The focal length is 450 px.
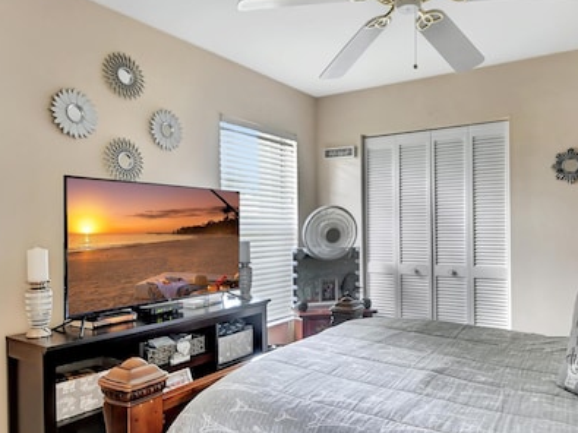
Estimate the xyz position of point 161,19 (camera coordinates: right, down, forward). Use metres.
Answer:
(-0.74, -1.17, 2.74)

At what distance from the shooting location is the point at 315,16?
2.59 m

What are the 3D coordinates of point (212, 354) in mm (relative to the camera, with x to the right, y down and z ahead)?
(-437, 819, 2796)

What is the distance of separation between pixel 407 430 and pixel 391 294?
2.84 meters

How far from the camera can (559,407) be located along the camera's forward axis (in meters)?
1.27

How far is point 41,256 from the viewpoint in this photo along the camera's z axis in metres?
2.23

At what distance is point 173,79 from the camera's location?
3007mm

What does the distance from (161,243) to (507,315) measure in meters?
2.53

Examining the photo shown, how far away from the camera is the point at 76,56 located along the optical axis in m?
2.50

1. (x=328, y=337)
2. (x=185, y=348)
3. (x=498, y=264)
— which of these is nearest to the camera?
(x=328, y=337)

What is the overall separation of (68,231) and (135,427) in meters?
1.17

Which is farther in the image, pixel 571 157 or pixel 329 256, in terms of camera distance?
pixel 329 256

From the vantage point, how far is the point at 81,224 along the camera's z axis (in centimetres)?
234

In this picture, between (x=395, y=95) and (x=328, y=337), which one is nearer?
(x=328, y=337)

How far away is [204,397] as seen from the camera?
1488mm

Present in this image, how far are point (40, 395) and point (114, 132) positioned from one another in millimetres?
1379

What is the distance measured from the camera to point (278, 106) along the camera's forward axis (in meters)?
3.89

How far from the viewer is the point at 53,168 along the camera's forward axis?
7.95ft

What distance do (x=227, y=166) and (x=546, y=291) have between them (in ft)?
8.21

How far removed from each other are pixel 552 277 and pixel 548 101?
1.28 metres

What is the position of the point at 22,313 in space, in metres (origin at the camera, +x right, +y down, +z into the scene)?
(-1.23, 0.45, 2.31)

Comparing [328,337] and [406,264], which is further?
[406,264]

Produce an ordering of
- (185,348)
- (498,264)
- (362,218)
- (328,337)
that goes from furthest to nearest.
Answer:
(362,218)
(498,264)
(185,348)
(328,337)
